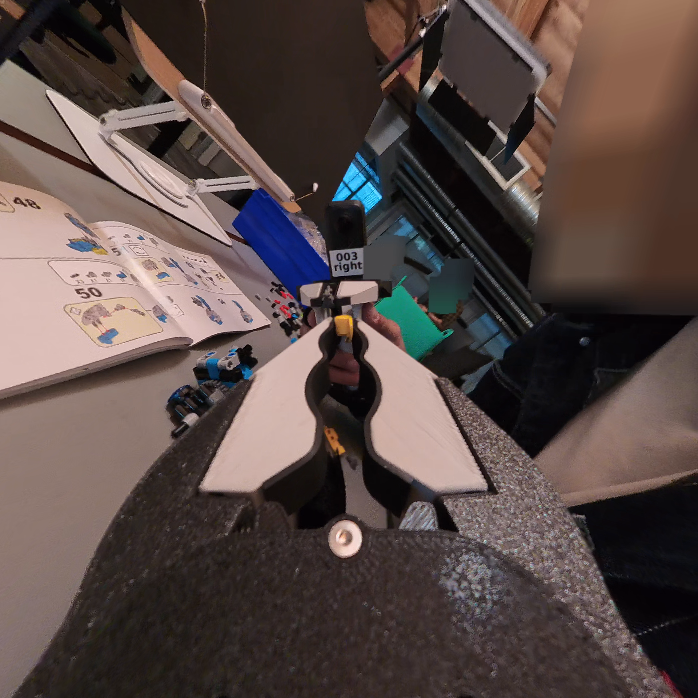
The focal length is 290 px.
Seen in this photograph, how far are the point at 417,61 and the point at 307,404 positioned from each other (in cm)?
537.1

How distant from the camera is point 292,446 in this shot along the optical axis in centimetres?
7.2

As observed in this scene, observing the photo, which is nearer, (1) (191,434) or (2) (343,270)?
(1) (191,434)

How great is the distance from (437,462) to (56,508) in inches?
5.76

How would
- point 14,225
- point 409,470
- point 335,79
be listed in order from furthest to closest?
point 335,79 > point 14,225 > point 409,470

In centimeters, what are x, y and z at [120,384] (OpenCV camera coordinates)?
(-13.3, 2.1, 17.0)

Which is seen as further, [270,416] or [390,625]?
[270,416]

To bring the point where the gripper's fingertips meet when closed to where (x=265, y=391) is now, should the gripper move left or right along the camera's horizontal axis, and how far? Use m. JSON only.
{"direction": "left", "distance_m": 0.025}

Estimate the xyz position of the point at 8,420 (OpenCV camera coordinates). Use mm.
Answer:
(-139, 29, 120)

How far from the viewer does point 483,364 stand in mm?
1186

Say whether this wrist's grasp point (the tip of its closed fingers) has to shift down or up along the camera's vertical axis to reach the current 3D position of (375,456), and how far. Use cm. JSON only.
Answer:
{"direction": "down", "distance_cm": 4.0}

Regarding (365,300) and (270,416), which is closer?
(270,416)

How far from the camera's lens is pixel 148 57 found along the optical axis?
0.854ft

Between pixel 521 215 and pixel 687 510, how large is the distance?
3925 millimetres

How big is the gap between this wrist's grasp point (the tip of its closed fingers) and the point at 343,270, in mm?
197

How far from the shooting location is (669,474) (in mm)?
207

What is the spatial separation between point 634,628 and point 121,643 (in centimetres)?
28.2

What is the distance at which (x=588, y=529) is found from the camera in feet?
0.71

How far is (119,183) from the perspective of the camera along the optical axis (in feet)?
1.08

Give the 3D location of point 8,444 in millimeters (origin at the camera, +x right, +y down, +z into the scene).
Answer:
(-134, 38, 115)

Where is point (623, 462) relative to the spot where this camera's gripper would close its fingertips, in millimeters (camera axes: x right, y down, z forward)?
(215, 104, 77)

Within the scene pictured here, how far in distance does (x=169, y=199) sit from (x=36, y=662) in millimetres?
484

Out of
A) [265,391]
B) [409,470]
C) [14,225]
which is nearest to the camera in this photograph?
[409,470]

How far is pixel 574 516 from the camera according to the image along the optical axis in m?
0.22

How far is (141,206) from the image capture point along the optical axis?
1.135ft

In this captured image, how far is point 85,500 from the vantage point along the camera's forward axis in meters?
0.12

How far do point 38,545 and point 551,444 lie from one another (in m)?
0.36
